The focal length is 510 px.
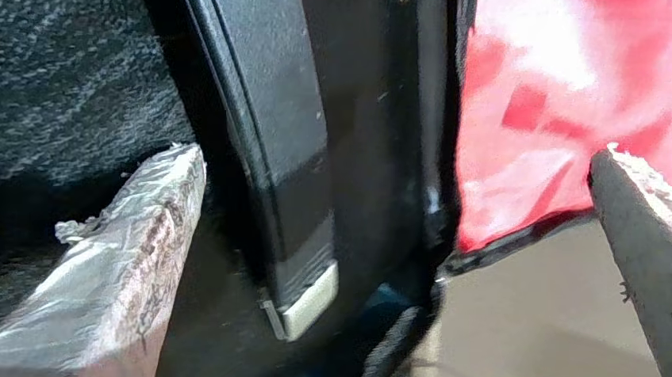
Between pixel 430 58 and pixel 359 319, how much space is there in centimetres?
12.4

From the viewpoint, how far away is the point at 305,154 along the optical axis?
14.8cm

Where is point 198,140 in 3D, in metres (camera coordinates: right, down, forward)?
(-0.033, -0.012, 0.126)

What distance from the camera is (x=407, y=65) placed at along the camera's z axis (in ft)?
0.645

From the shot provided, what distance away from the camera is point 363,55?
0.174 meters

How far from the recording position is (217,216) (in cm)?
13.9

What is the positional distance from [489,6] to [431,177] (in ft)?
0.261

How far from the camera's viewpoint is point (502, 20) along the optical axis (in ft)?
0.697

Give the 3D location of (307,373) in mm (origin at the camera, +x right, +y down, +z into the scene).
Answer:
(-12, 80, 219)

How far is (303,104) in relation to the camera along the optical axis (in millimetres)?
137

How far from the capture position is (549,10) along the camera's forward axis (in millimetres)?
217

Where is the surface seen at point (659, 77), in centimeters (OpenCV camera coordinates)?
(16.2, -5.6, 25.0)

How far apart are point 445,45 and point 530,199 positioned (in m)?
0.113

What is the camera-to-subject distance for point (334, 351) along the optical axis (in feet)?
0.759

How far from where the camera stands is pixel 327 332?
0.742ft
